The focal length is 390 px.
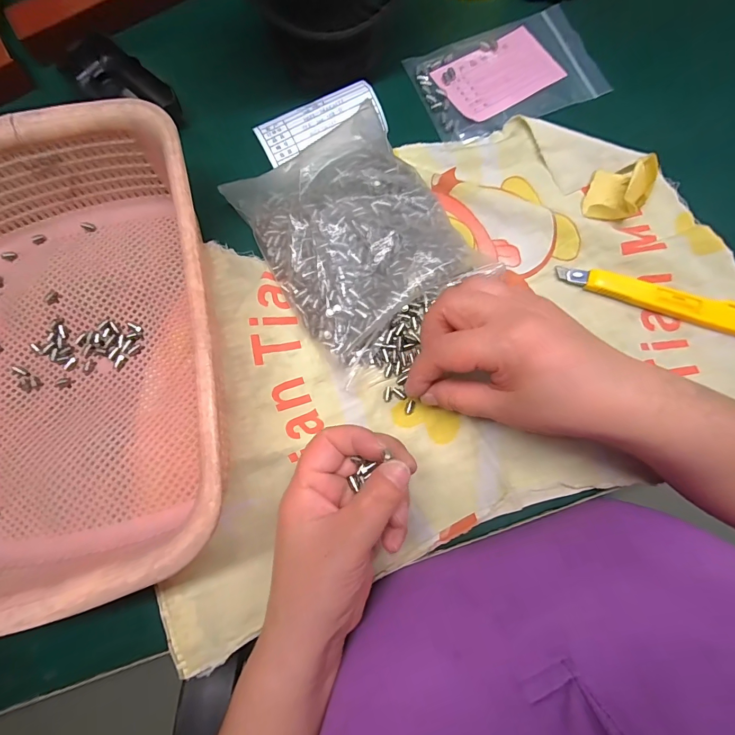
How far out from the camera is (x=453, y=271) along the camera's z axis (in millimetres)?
294

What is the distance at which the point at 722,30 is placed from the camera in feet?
1.368

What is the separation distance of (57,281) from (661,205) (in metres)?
0.467

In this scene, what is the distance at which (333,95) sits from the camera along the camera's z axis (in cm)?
32.5

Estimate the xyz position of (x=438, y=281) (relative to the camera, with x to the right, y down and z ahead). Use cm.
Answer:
(5.3, -6.4, 29.4)

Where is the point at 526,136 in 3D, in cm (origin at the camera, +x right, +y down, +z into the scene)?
(12.8, -18.7, 31.5)

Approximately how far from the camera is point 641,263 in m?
0.288

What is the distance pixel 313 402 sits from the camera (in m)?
0.278

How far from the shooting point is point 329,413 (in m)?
0.275

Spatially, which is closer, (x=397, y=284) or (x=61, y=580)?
(x=61, y=580)

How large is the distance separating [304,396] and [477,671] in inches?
7.17

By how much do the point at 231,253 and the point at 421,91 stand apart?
21.9 centimetres

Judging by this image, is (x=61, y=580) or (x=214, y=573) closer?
(x=61, y=580)

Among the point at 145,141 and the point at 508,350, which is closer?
the point at 508,350

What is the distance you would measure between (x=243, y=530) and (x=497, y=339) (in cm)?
20.3

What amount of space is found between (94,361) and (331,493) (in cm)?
20.8

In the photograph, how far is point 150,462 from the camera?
0.843 ft

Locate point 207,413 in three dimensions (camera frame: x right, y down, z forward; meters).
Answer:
(-0.081, 0.023, 0.197)

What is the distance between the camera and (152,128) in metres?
0.252

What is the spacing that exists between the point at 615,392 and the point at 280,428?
0.205 meters

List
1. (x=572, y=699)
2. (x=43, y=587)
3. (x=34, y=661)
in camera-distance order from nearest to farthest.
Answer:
(x=572, y=699) → (x=43, y=587) → (x=34, y=661)

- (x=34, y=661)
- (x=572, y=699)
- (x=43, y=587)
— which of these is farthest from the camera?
(x=34, y=661)

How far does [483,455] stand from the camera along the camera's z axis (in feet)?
0.861
